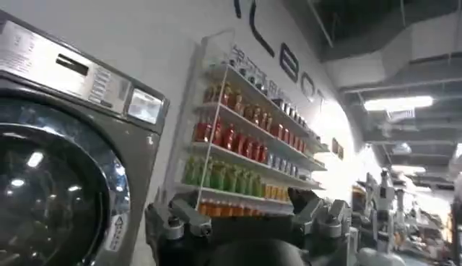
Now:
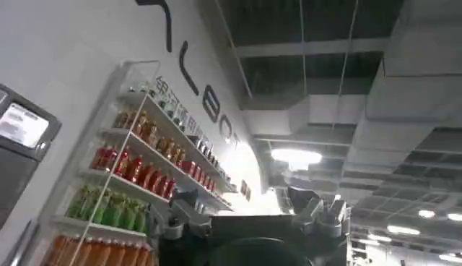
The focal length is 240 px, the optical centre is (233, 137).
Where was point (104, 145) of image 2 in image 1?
[199, 120]
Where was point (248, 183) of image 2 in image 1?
[339, 141]
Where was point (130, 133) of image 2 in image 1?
[219, 105]
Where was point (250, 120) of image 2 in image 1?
[333, 72]
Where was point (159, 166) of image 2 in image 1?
[249, 133]
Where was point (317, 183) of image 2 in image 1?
[429, 132]
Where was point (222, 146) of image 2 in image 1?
[307, 105]
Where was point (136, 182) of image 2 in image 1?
[231, 149]
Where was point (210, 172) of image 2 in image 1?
[298, 133]
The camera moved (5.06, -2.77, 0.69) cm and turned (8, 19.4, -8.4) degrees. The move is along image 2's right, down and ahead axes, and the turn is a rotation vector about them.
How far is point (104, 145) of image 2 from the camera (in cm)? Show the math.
Match in image 1: (199, 120)
Lens distortion: small
With the camera's turn undone = (199, 120) rotated by (-8, -19.4, 8.4) degrees = (109, 142)
Disparity in x = 109 − 104 = 5 px, too small to triangulate
Depth ≈ 187.0 cm
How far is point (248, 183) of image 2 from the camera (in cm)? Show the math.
Match in image 1: (339, 141)
Lens distortion: small
With the camera's turn undone = (339, 141) rotated by (-8, -19.4, 8.4) degrees = (249, 182)
Disparity in x = 249 − 248 = 1 px, too small to triangulate
Depth ≈ 610.1 cm
